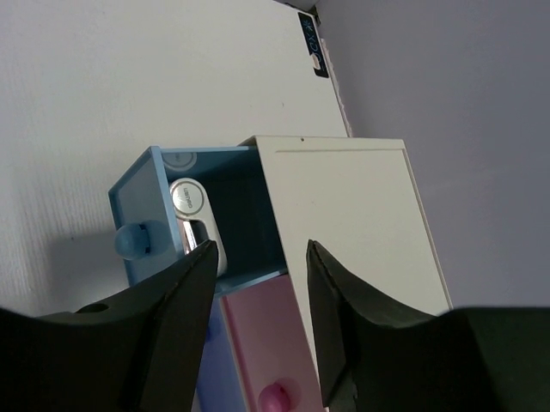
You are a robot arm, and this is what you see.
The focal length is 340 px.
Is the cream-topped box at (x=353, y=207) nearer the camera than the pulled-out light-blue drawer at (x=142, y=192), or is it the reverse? the pulled-out light-blue drawer
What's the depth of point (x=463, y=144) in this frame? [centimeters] 44.1 centimeters
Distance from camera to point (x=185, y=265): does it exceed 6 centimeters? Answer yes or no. yes
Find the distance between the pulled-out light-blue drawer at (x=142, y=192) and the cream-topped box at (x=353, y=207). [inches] 5.3 inches
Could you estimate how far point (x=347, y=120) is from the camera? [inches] 22.1 inches
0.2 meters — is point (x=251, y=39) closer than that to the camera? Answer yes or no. no
